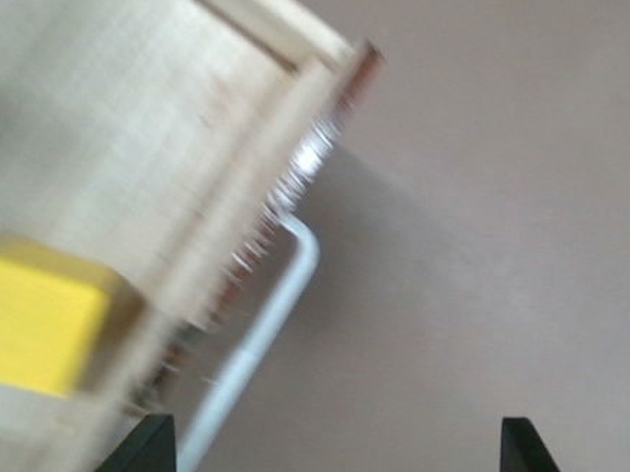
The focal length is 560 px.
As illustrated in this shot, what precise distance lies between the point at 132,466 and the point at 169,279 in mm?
152

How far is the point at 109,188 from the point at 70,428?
11.6 cm

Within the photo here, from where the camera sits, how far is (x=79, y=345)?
0.775 ft

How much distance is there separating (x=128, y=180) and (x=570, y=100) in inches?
14.28

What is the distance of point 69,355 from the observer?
23.6cm

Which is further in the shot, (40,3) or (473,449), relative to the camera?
(473,449)

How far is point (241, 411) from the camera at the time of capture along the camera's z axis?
42.3cm

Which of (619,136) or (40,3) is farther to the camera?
(619,136)

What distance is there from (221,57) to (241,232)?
0.329ft

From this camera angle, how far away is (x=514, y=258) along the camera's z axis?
0.455m

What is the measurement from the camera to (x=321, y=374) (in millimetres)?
433

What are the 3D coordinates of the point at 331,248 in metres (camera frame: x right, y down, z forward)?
(0.013, 0.009, 0.425)

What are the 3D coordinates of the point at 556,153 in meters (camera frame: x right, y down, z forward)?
(0.205, -0.070, 0.453)

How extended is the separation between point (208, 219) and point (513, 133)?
285 mm

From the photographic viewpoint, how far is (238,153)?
11.06 inches

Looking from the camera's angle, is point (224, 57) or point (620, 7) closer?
point (224, 57)

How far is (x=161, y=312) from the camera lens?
10.32 inches

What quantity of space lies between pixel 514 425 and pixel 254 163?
6.62 inches

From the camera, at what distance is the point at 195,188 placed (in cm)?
28.5

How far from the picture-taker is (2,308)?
9.06 inches

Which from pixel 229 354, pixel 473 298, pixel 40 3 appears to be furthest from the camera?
pixel 473 298

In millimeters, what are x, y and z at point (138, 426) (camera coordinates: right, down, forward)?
(-44, 48, 144)

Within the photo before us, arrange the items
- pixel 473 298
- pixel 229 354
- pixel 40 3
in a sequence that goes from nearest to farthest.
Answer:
pixel 40 3 < pixel 229 354 < pixel 473 298
